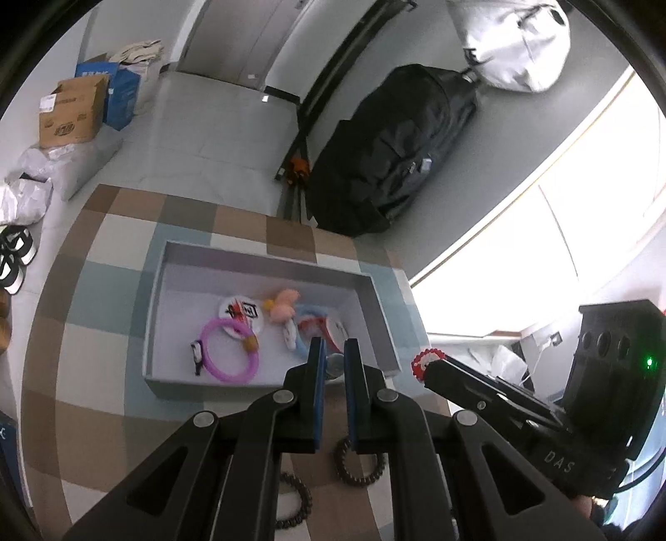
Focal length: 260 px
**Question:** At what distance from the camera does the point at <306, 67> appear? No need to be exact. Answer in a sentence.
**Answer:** Relative to the camera, the point at <306, 67> sits at a depth of 163 cm.

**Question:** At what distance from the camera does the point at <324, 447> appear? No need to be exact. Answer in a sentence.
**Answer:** Relative to the camera, the point at <324, 447> sits at a depth of 19 cm.

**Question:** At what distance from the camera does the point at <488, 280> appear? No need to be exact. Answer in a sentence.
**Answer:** Relative to the camera, the point at <488, 280> sits at a depth of 58 cm.

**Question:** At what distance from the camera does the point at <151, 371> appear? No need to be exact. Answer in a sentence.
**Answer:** Relative to the camera, the point at <151, 371> sits at a depth of 11 cm.

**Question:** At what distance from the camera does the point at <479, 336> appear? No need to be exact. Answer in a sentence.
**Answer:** Relative to the camera, the point at <479, 336> sits at a depth of 107 cm.

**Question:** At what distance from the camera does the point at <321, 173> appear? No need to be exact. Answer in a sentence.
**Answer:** Relative to the camera, the point at <321, 173> sits at a depth of 58 cm.

